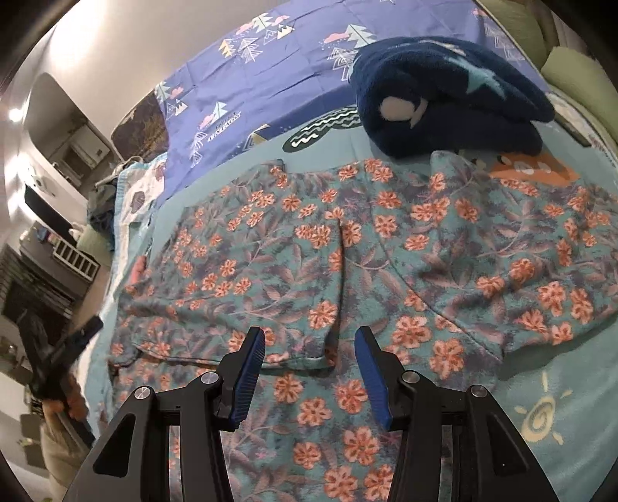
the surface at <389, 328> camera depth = 121 millimetres.
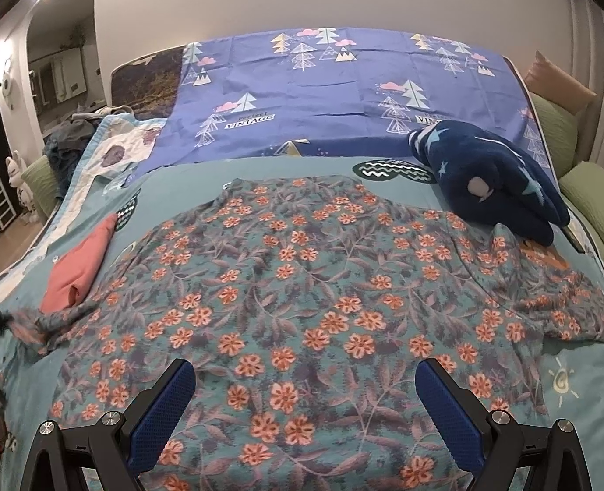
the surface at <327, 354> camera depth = 170 millimetres.
